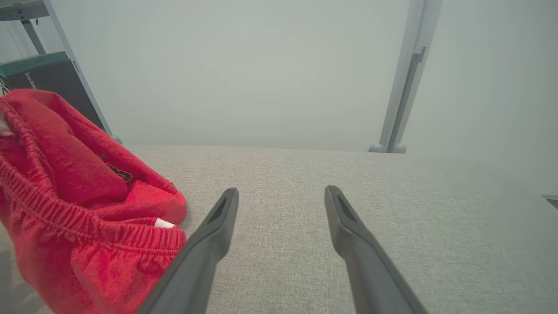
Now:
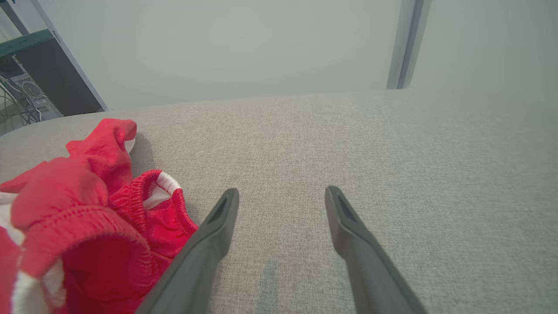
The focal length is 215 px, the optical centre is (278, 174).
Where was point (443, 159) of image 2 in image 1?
[429, 236]
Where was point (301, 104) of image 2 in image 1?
[304, 163]
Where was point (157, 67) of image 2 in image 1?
[168, 104]
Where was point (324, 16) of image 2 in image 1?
[326, 79]
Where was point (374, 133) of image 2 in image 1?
[369, 202]
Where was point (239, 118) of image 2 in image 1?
[246, 172]
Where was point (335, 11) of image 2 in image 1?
[337, 76]
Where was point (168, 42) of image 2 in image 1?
[182, 84]
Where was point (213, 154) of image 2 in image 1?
hidden
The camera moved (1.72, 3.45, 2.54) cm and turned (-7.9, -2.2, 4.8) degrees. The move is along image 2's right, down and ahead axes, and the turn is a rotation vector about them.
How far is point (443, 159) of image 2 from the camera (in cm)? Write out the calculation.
Same point in image 1: (429, 236)
Lens distortion: small
Corrected for the turn = (429, 236) rotated by (7.9, 2.2, -4.8) degrees = (441, 193)
Parallax in y = 193 - 159 = 34 px
Pixels from centre = 193 - 174 = 19 px
Depth = (focal length × move down - pixels from centre × move ahead) / parallax = (215 × 3.45 - 19 × 2.54) / 34 = (741.75 - 48.26) / 34 = 693.49 / 34 = 20.4 cm
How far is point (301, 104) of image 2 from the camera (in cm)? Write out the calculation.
Same point in image 1: (304, 163)
Lens distortion: small
Corrected for the turn = (304, 163) rotated by (7.9, 2.2, -4.8) degrees = (311, 130)
Parallax in y = 130 - 104 = 26 px
Pixels from centre = 130 - 174 = -44 px
Depth = (focal length × move down - pixels from centre × move ahead) / parallax = (215 × 3.45 - (-44) × 2.54) / 26 = (741.75 - (-111.76)) / 26 = 853.51 / 26 = 32.8 cm
